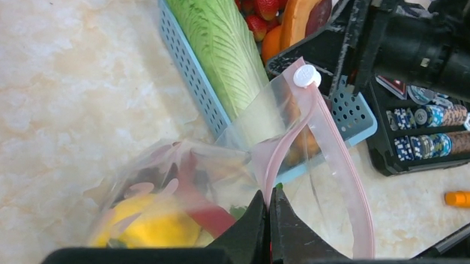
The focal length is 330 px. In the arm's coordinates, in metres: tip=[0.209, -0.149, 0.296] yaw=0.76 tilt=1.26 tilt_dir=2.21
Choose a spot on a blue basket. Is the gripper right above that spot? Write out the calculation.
Blue basket: at (354, 119)
Spot straight below the gripper: (185, 246)
Error right in the picture ≈ 0.222 m
Error up in the picture ≈ 0.187 m
Picture right, in the arm's axes = (cos(yaw), sin(yaw)) = (cos(0.76), sin(0.76)) = (0.725, 0.689)
Picture up, in the arm's axes = (-sin(yaw), cos(yaw)) = (-0.689, 0.725)
Move = error right · picture right + error up · picture up = 0.222 · (0.725, 0.689) + 0.187 · (-0.689, 0.725) = (0.032, 0.289) m
New position = tip + move = (0.209, -0.149) + (0.032, 0.289) = (0.241, 0.140) m
Distance to move = √(0.032² + 0.289²) = 0.291 m
Lined up (within 0.02 m)? 0.291 ≥ 0.02, so no
